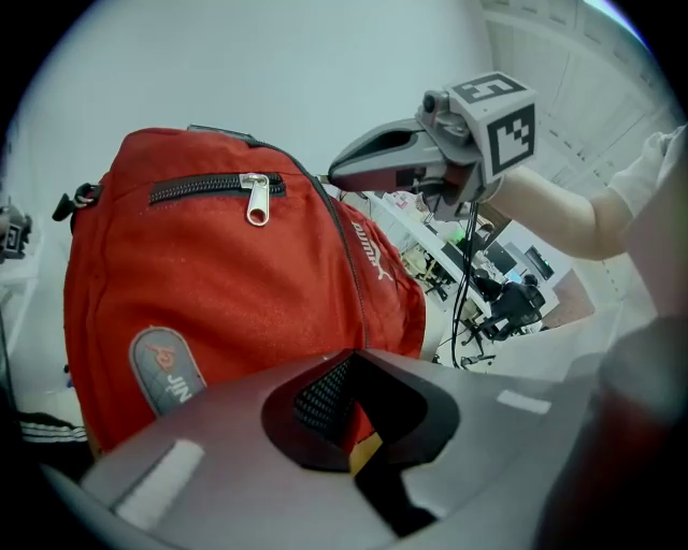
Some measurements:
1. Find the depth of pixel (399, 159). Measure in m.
About 0.112 meters.
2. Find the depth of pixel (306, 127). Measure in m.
About 0.608 meters.
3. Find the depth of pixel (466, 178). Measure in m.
About 0.104 meters.
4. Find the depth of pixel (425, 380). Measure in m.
About 0.065 meters.
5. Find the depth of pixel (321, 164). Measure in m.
About 0.827 meters.
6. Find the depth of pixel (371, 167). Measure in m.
About 0.121 meters.
